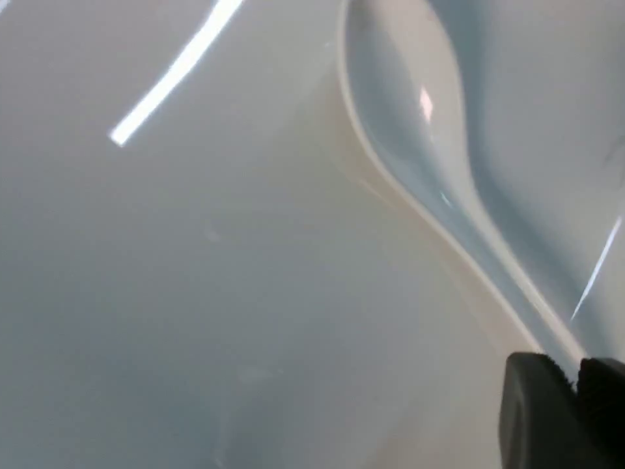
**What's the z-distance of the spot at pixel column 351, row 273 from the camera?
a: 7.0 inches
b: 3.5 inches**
a: 7.0 inches

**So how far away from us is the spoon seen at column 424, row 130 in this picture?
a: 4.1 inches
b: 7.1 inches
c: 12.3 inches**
b: 7.1 inches

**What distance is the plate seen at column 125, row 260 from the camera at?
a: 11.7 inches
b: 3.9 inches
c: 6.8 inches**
c: 6.8 inches

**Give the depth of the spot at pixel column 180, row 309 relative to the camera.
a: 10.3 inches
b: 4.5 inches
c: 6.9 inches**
c: 6.9 inches

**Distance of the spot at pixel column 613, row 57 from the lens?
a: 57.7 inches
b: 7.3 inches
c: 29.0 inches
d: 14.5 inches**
b: 7.3 inches

